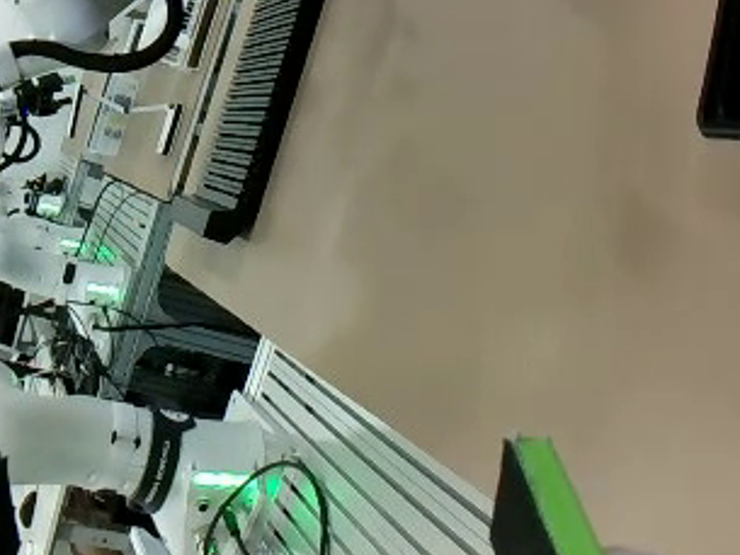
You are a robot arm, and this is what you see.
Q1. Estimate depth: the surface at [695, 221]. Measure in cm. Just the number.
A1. 37.5

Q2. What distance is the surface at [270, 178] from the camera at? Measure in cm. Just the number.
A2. 88.8

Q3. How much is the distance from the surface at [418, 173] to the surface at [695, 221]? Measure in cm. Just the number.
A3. 27.3

